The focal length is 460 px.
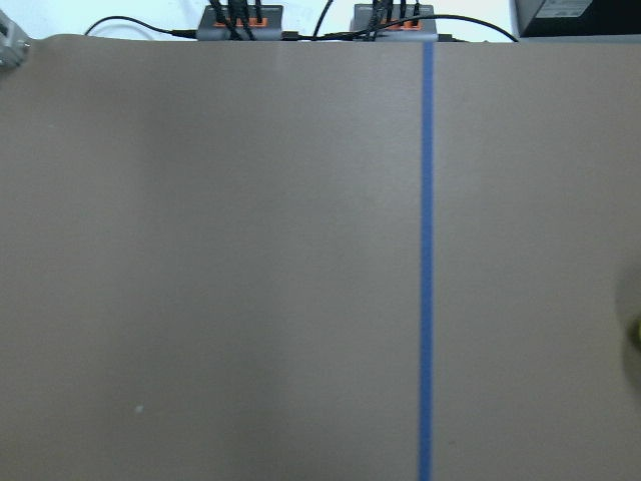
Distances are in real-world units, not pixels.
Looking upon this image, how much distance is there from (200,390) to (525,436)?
0.251 metres

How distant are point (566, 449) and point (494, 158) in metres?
0.238

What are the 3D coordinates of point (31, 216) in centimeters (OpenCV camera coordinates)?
(-23.9, -1.8, 38.1)

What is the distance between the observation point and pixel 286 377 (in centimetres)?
35.8

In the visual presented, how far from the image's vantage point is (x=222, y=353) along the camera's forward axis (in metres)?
0.361

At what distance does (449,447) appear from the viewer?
350 mm

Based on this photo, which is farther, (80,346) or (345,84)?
(345,84)

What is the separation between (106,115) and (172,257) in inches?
5.53

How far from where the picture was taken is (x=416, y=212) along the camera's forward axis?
388 millimetres

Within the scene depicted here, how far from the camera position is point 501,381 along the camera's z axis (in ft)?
1.183

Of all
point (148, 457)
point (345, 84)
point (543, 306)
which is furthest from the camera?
point (345, 84)

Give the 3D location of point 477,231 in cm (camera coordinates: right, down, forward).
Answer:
(13.1, -0.6, 38.6)

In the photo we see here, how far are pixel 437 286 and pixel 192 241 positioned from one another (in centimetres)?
20.3

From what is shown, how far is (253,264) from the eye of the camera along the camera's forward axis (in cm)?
37.6

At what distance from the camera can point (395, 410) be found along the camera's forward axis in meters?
0.355

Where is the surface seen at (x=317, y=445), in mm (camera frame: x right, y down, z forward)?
(-2, 156, 348)

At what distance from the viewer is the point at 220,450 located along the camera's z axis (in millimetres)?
346

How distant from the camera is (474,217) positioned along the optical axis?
1.274ft

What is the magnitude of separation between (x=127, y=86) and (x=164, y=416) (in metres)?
0.280

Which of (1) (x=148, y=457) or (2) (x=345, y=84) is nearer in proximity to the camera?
(1) (x=148, y=457)

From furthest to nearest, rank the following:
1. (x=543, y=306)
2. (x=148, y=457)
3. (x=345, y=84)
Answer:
(x=345, y=84) > (x=543, y=306) > (x=148, y=457)

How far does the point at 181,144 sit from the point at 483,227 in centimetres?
26.5

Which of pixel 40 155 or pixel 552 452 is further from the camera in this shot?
pixel 40 155
